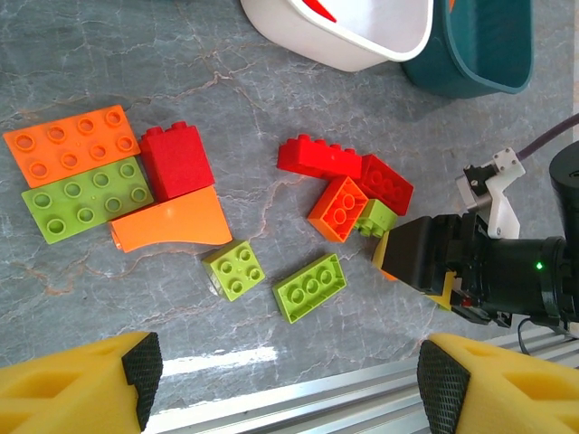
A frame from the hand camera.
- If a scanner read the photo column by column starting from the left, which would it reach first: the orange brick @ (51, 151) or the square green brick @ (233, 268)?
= the orange brick
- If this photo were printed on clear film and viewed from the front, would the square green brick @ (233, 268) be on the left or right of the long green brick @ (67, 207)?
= right
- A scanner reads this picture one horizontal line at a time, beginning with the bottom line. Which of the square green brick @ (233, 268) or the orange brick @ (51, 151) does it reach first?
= the square green brick
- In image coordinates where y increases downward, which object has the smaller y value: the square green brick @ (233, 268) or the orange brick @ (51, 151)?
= the orange brick
